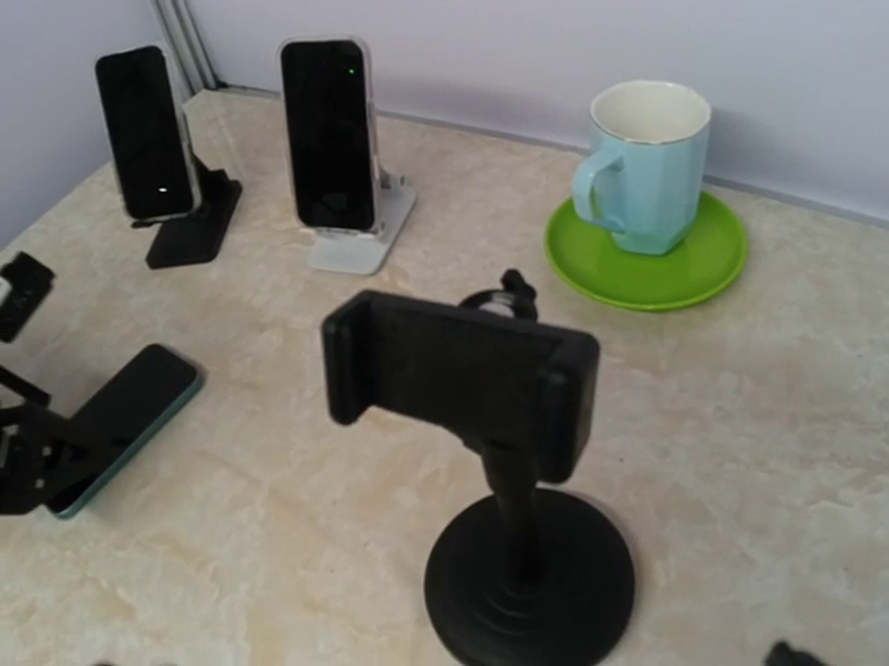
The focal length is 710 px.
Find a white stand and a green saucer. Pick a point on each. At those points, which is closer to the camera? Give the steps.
White stand: at (343, 253), depth ≈ 57.8 cm
Green saucer: at (674, 280), depth ≈ 50.0 cm
Compare the depths: 50.0 < 57.8
Closer to the camera: green saucer
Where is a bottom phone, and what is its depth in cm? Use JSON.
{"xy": [153, 387], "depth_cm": 50.5}
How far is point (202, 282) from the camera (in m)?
0.593
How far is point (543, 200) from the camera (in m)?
0.594
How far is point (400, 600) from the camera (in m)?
0.378
